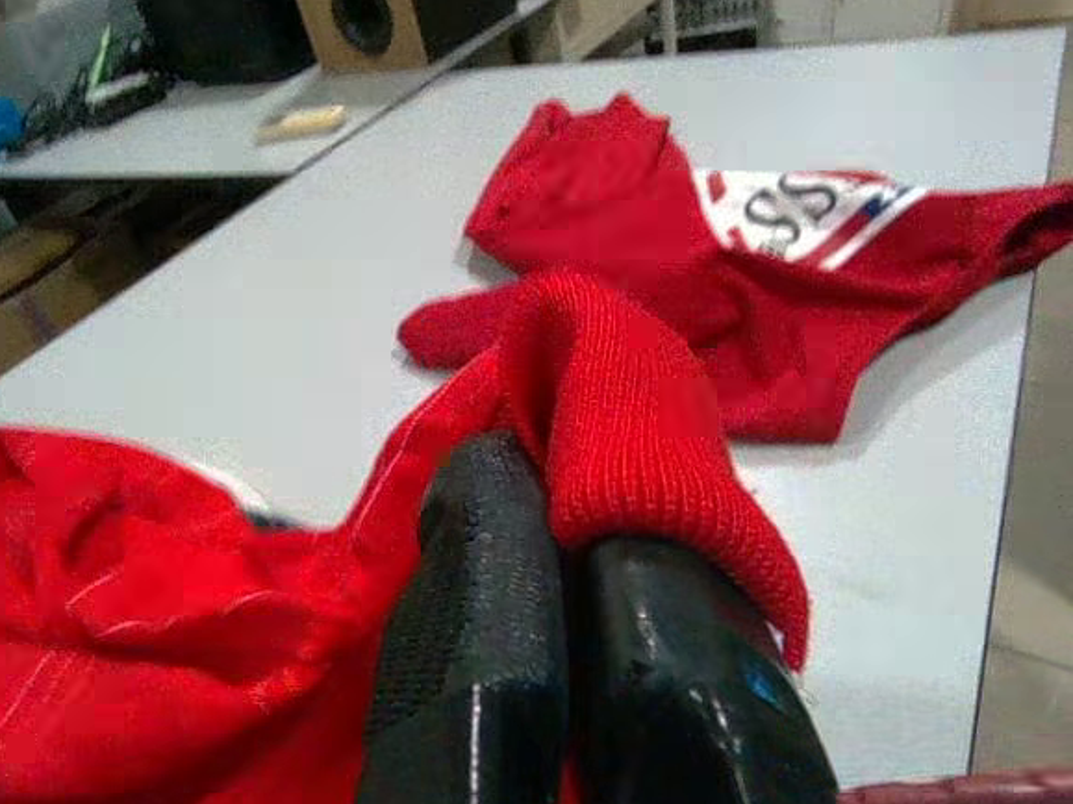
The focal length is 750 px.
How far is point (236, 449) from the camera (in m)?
0.465
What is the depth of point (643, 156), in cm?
63.4
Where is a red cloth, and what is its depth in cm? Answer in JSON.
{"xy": [790, 276], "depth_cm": 40.9}
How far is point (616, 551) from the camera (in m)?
0.063
